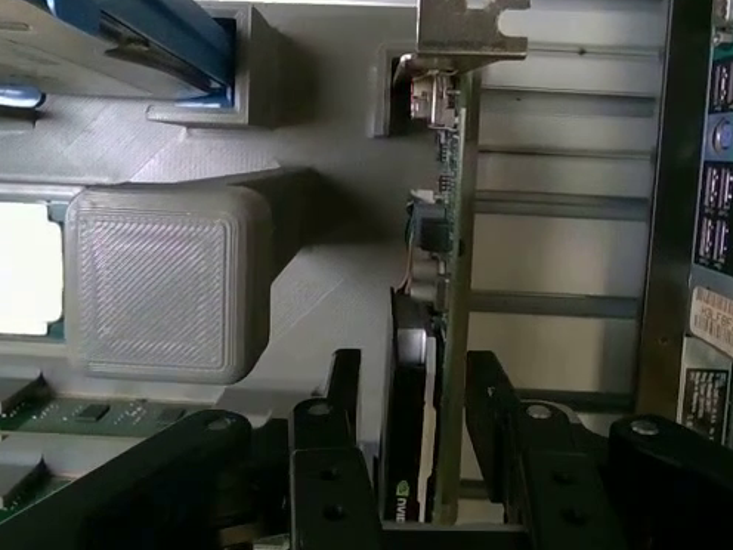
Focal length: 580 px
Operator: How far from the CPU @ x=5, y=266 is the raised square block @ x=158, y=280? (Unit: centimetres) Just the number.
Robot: 16.7
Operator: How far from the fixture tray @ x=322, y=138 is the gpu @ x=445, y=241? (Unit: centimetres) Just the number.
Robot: 8.7
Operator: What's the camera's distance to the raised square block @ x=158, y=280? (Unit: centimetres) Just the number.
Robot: 8.2
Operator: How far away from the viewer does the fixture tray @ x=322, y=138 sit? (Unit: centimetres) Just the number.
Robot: 22.1
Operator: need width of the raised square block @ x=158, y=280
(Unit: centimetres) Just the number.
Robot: 2.9
